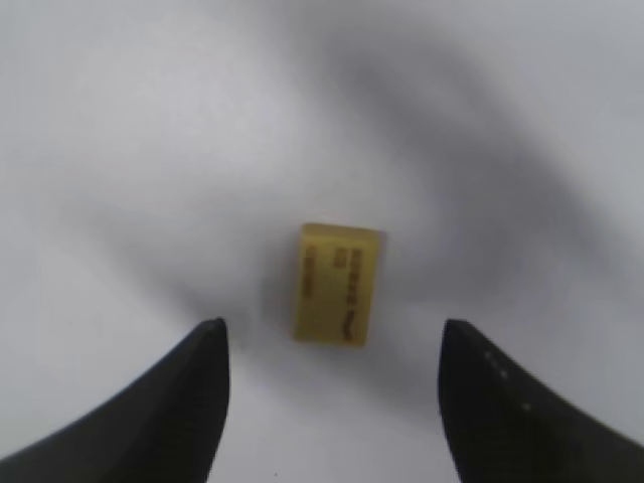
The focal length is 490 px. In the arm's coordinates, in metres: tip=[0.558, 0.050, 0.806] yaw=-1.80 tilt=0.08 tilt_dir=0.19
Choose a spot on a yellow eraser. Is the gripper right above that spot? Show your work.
Yellow eraser: pixel (338, 256)
Where the gripper would land: (332, 312)
Gap right in the picture ~ 0.002 m
Gap up in the picture ~ 0.017 m
Picture right, in the arm's axes = (cos(yaw), sin(yaw)) = (cos(-1.80), sin(-1.80)) = (-0.227, -0.974)
Picture up, in the arm's axes = (-sin(yaw), cos(yaw)) = (0.974, -0.227)
Move = gap right * picture right + gap up * picture up = 0.002 * (-0.227, -0.974) + 0.017 * (0.974, -0.227) = (0.016, -0.006) m
Goal = tip + move = (0.558, 0.050) + (0.016, -0.006) = (0.574, 0.044) m
Distance to move = sqrt(0.016**2 + (-0.006)**2) = 0.017 m
Lined up (within 0.02 m)? 0.017 < 0.02, so yes
